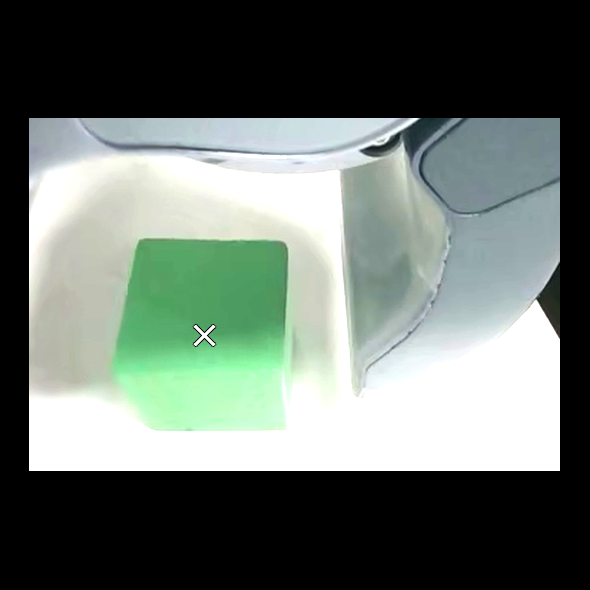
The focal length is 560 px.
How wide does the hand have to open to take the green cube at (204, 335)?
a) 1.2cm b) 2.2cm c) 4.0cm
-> c
